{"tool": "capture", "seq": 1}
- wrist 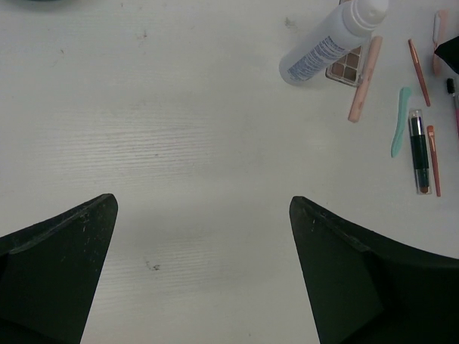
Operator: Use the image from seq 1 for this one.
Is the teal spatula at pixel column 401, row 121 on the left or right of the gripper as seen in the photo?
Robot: Right
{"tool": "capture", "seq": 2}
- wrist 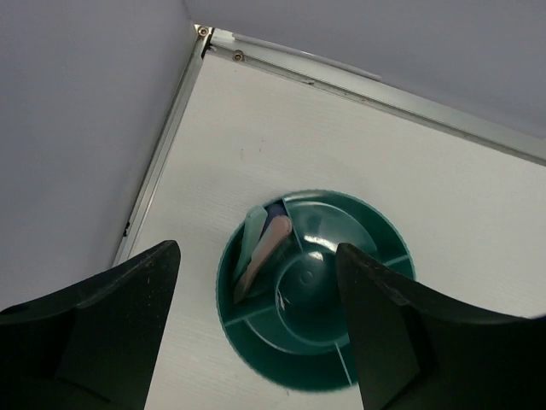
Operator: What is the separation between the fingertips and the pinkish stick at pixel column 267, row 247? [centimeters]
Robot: Approx. 10.7 cm
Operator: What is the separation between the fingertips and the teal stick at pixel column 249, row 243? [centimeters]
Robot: Approx. 11.0 cm
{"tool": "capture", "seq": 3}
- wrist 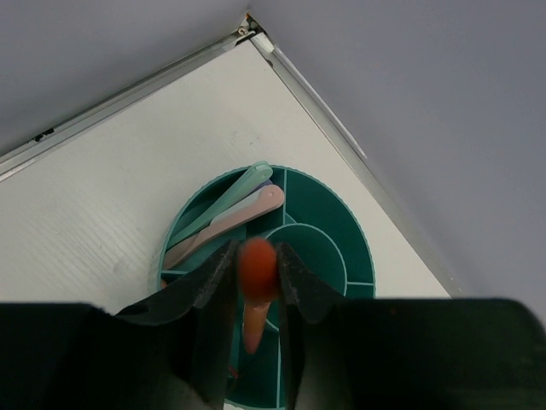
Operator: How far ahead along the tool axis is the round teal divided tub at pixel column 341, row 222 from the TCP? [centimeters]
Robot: Approx. 6.8 cm
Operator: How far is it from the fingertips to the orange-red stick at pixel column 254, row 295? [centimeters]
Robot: Approx. 2.9 cm
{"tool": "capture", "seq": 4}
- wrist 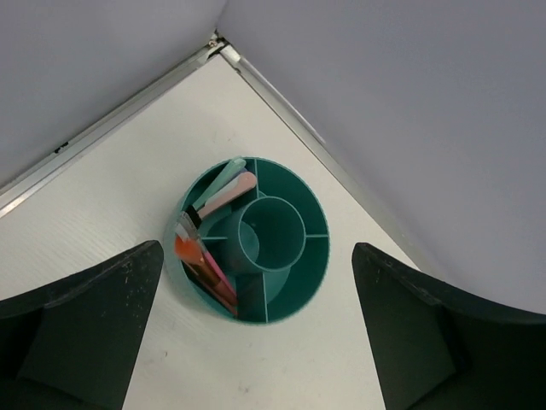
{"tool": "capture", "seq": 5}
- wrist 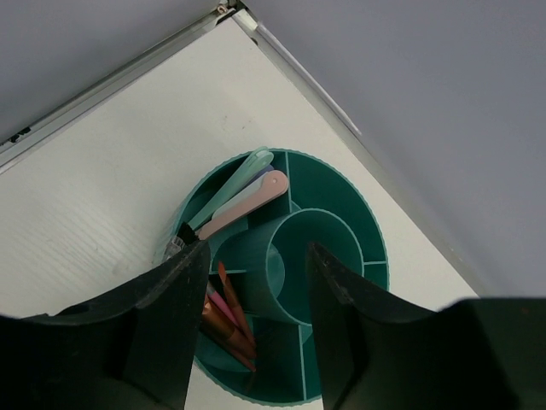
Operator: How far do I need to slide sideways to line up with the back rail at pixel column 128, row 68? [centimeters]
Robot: Left by 12.0 cm
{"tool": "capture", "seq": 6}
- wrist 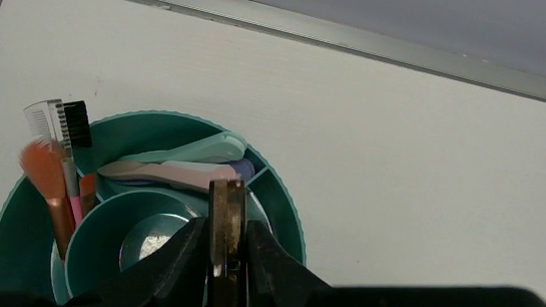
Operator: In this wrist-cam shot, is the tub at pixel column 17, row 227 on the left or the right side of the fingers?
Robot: Left
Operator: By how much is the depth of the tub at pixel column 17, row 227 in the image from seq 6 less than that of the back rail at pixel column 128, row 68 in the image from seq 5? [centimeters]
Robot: 10.1 cm
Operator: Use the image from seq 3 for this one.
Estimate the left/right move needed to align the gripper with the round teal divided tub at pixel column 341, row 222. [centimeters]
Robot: Right by 5.8 cm
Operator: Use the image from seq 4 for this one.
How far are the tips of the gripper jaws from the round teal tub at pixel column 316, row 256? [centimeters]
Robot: Approx. 19.4 cm
